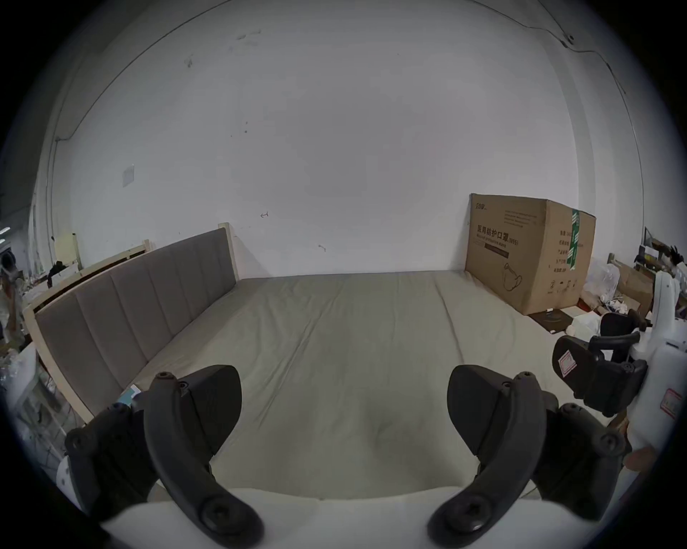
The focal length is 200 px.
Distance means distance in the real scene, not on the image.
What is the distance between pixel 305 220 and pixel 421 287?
733 mm

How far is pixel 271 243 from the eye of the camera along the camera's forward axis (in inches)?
46.17

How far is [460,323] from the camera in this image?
25.81 inches

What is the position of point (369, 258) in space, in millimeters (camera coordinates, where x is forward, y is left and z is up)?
(1200, -154, 99)

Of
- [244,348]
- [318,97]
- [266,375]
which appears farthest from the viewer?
[318,97]

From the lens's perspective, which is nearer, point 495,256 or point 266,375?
point 266,375

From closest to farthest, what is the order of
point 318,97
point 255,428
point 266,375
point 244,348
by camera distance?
point 255,428 < point 266,375 < point 244,348 < point 318,97

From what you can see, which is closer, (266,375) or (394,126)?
(266,375)

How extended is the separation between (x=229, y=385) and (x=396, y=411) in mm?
423

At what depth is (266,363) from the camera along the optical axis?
0.533 metres

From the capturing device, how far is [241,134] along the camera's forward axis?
92.7 centimetres

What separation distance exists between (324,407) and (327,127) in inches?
48.69

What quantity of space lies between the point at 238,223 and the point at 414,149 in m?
1.137

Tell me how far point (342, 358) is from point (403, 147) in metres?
1.089

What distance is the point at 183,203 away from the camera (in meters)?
1.067

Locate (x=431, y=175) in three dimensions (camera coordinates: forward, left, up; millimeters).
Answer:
(1014, -505, 575)

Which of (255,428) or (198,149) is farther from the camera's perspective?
(198,149)

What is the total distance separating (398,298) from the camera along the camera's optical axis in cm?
87.8

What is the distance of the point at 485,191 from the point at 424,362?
115.4 cm

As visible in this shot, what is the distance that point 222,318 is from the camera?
766 mm

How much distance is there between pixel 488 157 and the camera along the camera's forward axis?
36.83 inches

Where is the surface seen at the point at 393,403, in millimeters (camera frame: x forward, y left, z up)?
(396, -113, -292)

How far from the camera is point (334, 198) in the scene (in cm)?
107.9
